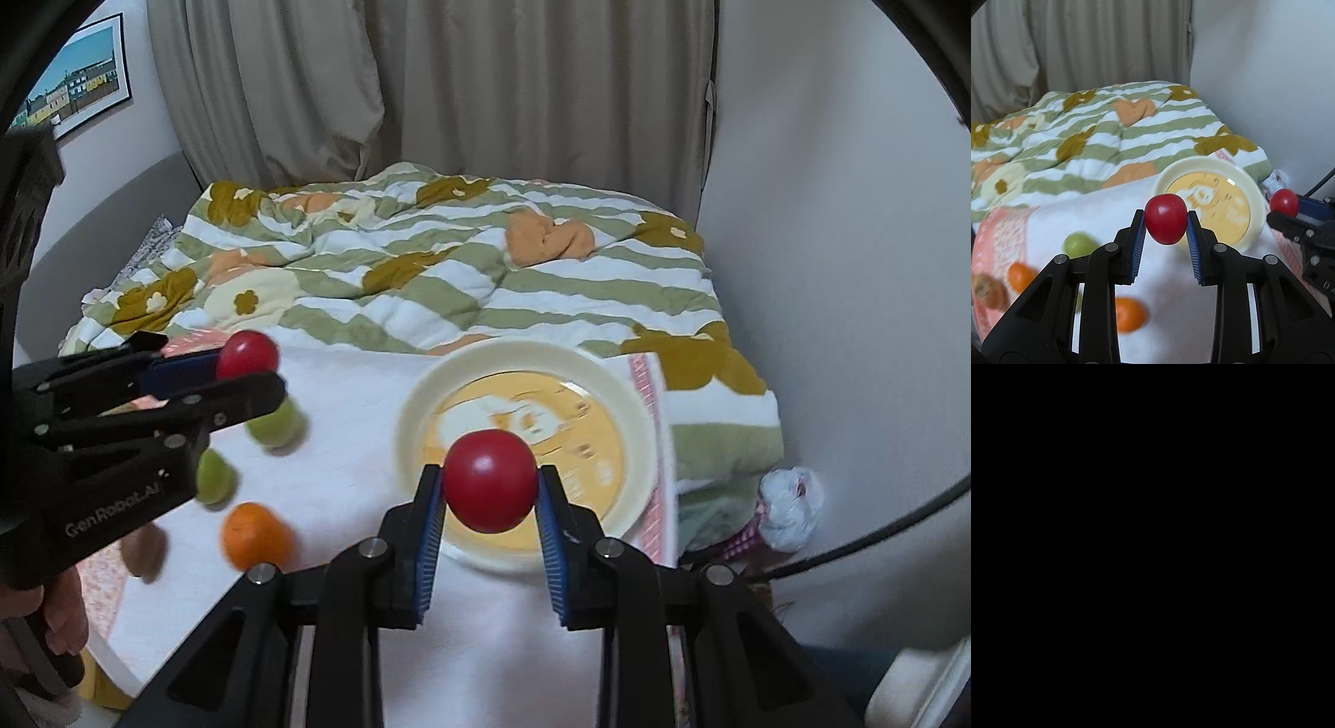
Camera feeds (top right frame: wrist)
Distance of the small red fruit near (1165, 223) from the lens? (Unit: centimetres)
About 10 centimetres.
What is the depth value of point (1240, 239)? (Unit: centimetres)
About 25 centimetres.
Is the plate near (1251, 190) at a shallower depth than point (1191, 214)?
No.
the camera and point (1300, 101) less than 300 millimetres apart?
No.
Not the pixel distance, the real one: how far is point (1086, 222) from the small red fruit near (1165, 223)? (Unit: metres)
About 0.22 metres.
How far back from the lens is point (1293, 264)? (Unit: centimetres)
About 21 centimetres.
